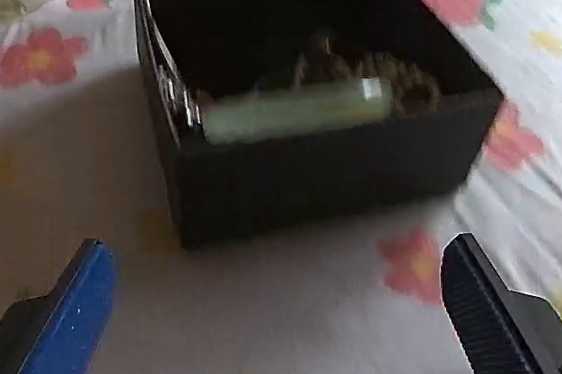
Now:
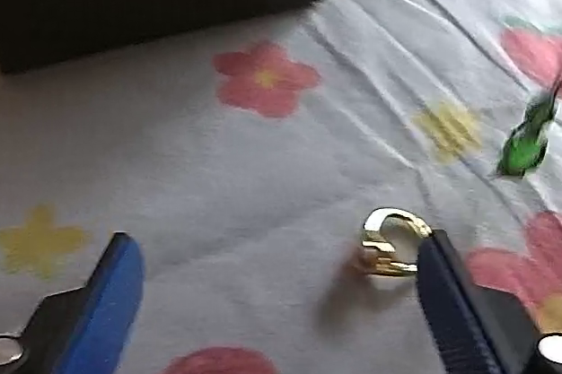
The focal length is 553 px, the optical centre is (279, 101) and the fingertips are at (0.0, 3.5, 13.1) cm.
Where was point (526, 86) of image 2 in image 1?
out of view
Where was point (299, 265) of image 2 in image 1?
out of view
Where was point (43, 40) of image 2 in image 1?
[225, 223]
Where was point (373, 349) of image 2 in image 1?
out of view
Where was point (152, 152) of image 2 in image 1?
[329, 336]
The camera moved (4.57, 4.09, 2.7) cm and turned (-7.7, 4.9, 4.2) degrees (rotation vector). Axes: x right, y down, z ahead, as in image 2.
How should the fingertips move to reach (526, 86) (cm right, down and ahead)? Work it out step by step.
Match in image 1: out of view, so can't triangulate
Estimated depth ≈ 19.9 cm
Right of the camera ≈ 9.5 cm
Down from the camera ≈ -0.6 cm
Offset = (right, down, depth) − fingertips = (9.5, -0.6, 19.9) − (0.0, 3.5, 13.1) = (9.5, -4.1, 6.8) cm
Between the fingers? no
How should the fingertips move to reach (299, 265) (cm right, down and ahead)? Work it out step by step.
Match in image 1: out of view, so can't triangulate
Estimated depth ≈ 14.3 cm
Right of the camera ≈ 0.5 cm
Down from the camera ≈ 4.4 cm
Offset = (right, down, depth) − fingertips = (0.5, 4.4, 14.3) − (0.0, 3.5, 13.1) = (0.5, 0.9, 1.2) cm
Between the fingers? maybe
